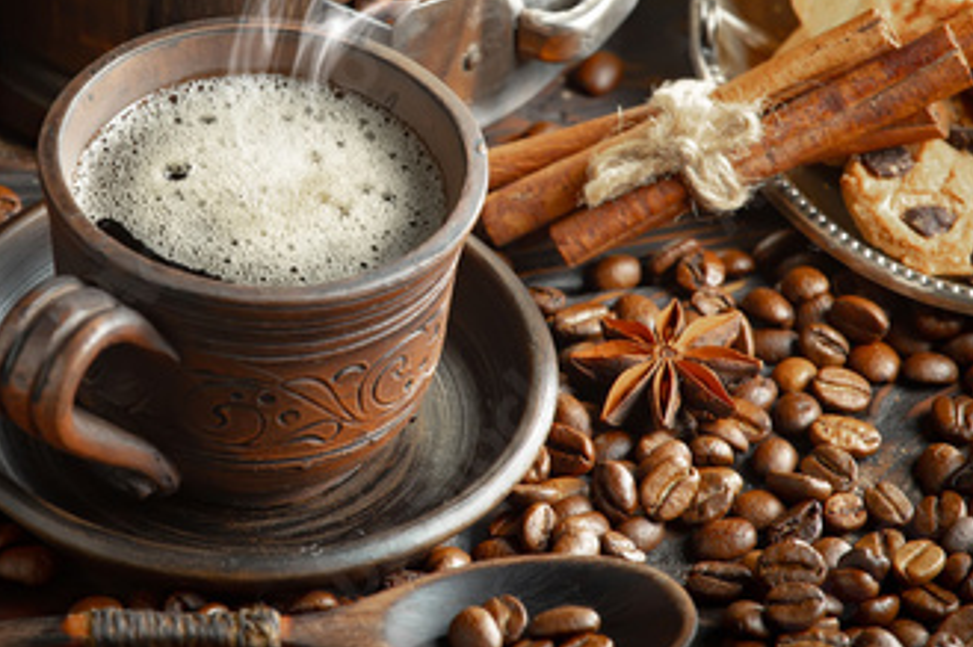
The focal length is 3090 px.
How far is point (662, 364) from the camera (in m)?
0.68
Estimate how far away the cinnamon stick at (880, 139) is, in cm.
70.4
